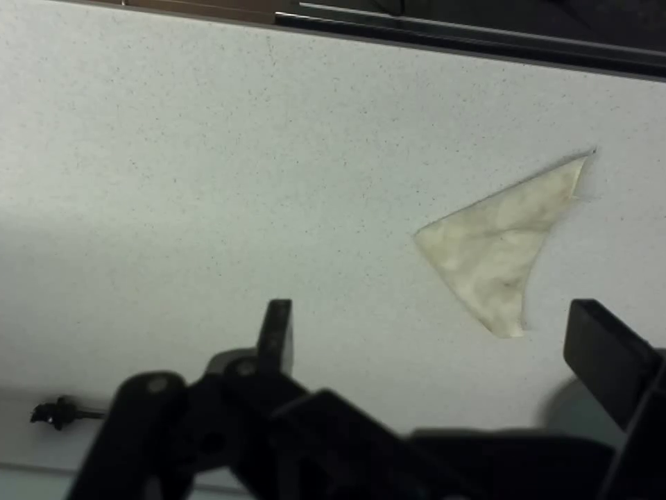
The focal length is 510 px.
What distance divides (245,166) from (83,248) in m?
0.262

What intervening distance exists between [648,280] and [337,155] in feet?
1.410

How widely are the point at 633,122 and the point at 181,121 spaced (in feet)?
1.614

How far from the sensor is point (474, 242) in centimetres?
63.3

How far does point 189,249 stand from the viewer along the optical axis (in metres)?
0.670

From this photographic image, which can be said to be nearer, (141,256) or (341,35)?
(341,35)

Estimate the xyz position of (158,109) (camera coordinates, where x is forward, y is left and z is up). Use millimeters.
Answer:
(568, 195, 157)

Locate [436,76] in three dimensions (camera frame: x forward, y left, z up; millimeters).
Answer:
(535, -109, 182)

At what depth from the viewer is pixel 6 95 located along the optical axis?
0.566 m

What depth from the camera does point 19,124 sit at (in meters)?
0.585

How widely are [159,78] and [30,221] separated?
10.90 inches

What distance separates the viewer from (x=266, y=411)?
100mm

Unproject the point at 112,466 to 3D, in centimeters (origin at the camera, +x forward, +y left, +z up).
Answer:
(8.6, 3.7, -3.7)

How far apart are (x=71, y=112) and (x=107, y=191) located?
0.101 m

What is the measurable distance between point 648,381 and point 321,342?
639 mm

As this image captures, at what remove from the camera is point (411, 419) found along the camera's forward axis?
2.703ft

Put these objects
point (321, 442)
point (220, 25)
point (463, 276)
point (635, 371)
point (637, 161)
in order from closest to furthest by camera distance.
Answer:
point (321, 442)
point (635, 371)
point (220, 25)
point (637, 161)
point (463, 276)

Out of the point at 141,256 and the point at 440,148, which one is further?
the point at 141,256

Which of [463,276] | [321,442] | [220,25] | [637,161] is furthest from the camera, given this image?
[463,276]

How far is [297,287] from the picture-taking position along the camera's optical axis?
0.693 m

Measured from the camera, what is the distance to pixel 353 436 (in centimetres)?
8.7

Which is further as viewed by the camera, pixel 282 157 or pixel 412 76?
pixel 282 157

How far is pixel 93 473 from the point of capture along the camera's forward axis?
8.4 centimetres
